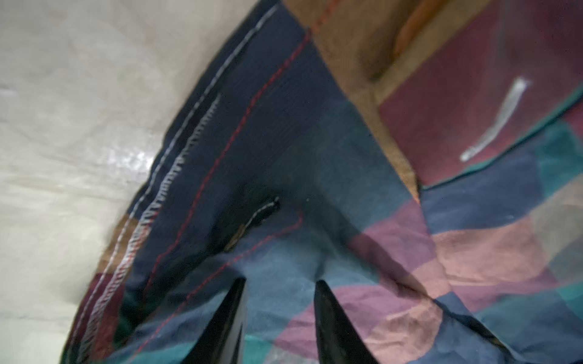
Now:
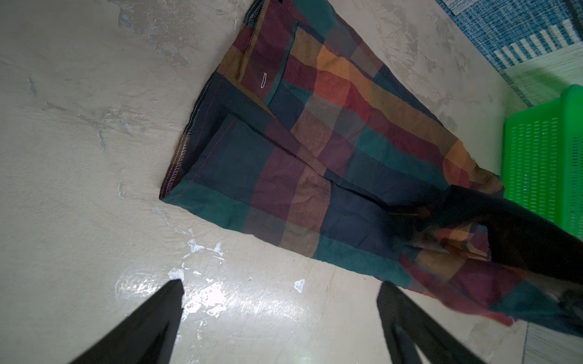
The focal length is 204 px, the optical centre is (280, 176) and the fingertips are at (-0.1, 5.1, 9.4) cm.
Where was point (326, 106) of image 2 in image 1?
out of view
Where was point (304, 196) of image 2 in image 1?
[383, 341]
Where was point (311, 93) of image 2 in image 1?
out of view
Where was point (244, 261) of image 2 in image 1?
out of view
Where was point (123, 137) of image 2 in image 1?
out of view
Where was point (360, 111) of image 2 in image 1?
out of view
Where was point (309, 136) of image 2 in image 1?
[474, 264]
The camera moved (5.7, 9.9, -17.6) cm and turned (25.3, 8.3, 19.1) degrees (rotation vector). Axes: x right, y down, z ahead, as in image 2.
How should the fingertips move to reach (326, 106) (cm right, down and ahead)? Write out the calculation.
Match in image 1: out of view, so can't triangulate
Depth by eye: about 27.3 cm
Right of the camera: about 6.2 cm
Down from the camera: about -8.7 cm
From the fingertips = (right, down, depth) - fingertips = (6.2, -8.7, 27.3) - (-0.1, 5.1, 9.4) = (6.3, -13.8, 17.9) cm
Would closing now pinch that exact spot? no
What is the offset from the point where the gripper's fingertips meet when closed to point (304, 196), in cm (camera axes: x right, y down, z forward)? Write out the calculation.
Match in image 1: (383, 341)
Lens distortion: small
Without the rotation = (383, 341) rotated by (-25.3, -8.3, -19.1) degrees = (486, 471)
Shift in y = 471 - 196 = 275 px
Pixels from centre = 471 - 176 = 295 px
Depth = (focal length * move down - pixels from centre * move ahead) / shift = (204 * 9.9 - 295 * (-17.6)) / 275 = (2019.6 - (-5192)) / 275 = 7211.6 / 275 = 26.2 cm
Right of the camera: about 3.1 cm
Down from the camera: about 2.4 cm
From the fingertips = (right, down, depth) - fingertips = (3.1, 2.4, 26.2) - (-0.1, 5.1, 9.4) = (3.2, -2.7, 16.8) cm
Would closing now pinch that exact spot? no
